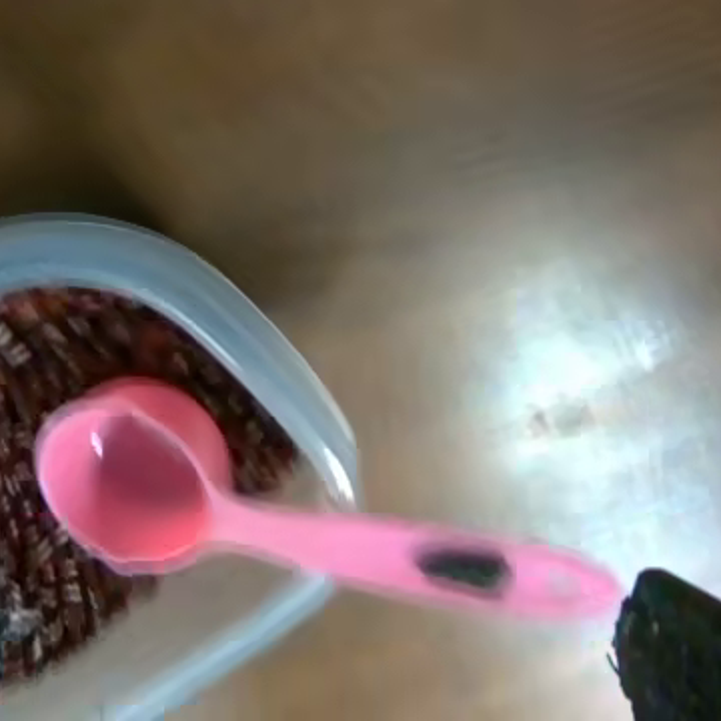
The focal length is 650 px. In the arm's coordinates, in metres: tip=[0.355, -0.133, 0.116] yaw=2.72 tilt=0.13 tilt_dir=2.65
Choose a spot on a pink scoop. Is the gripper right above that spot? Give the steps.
Pink scoop: pixel (135, 481)
Spot straight below the gripper: (290, 425)
Error right in the image ~ -0.039 m
Error up in the image ~ -0.028 m
Image right, in the arm's axes = (cos(yaw), sin(yaw)) = (cos(2.72), sin(2.72)) = (-0.912, 0.409)
Image up, in the arm's axes = (-sin(yaw), cos(yaw)) = (-0.409, -0.912)
Move = error right * image right + error up * image up = -0.039 * (-0.912, 0.409) + (-0.028) * (-0.409, -0.912) = (0.047, 0.010) m
New position = tip + move = (0.355, -0.133) + (0.047, 0.010) = (0.402, -0.123) m
Distance to move = sqrt(0.047**2 + 0.010**2) = 0.048 m
Lined up (within 0.02 m)? 0.048 >= 0.02, so no
